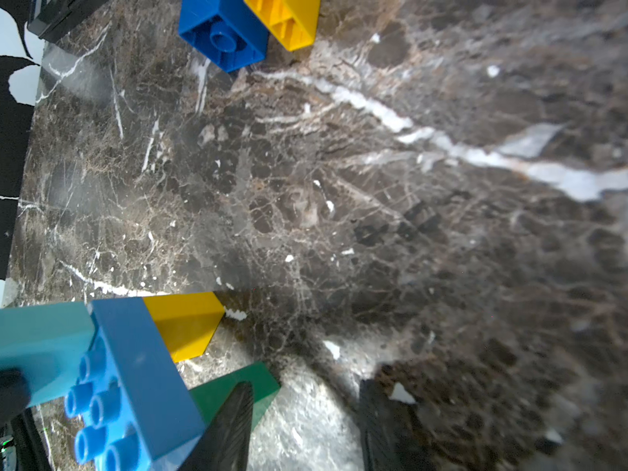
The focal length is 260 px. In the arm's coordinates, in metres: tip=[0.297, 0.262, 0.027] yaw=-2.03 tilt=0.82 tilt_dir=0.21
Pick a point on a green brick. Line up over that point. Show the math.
Green brick: at (209, 395)
Spot straight below the gripper: (324, 380)
Offset right in the picture ≈ -0.035 m
Offset up in the picture ≈ -0.004 m
Picture right, in the arm's axes = (cos(yaw), sin(yaw)) = (cos(-2.03), sin(-2.03)) = (-0.443, -0.896)
Picture up, in the arm's axes = (-sin(yaw), cos(yaw)) = (0.896, -0.443)
Move = offset right * picture right + offset up * picture up = -0.035 * (-0.443, -0.896) + (-0.004) * (0.896, -0.443) = (0.012, 0.033) m
Goal = tip + move = (0.297, 0.262) + (0.012, 0.033) = (0.309, 0.295) m
Length of the move = sqrt(0.012^2 + 0.033^2) = 0.035 m
Lined up before moving (within 0.02 m)? 0.035 >= 0.02, so no
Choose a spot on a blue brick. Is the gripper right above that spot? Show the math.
Blue brick: at (220, 26)
Spot straight below the gripper: (324, 380)
Offset right in the picture ≈ -0.040 m
Offset up in the picture ≈ 0.151 m
Picture right, in the arm's axes = (cos(yaw), sin(yaw)) = (cos(-2.03), sin(-2.03)) = (-0.443, -0.896)
Picture up, in the arm's axes = (-sin(yaw), cos(yaw)) = (0.896, -0.443)
Move = offset right * picture right + offset up * picture up = -0.040 * (-0.443, -0.896) + 0.151 * (0.896, -0.443) = (0.153, -0.031) m
Goal = tip + move = (0.297, 0.262) + (0.153, -0.031) = (0.450, 0.231) m
Length of the move = sqrt(0.153^2 + (-0.031)^2) = 0.156 m
Lined up (within 0.02 m)? 0.156 >= 0.02, so no
